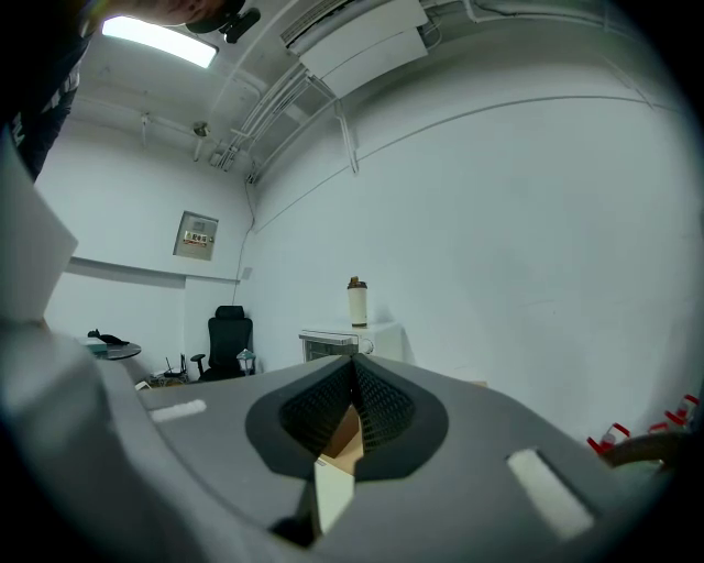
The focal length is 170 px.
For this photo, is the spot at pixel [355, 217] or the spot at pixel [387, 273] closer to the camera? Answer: the spot at pixel [387, 273]
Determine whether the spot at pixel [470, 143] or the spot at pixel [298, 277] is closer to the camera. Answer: the spot at pixel [470, 143]
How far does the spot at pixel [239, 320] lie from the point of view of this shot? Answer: 1.73 m
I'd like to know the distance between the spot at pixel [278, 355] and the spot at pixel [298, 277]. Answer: 0.78 m
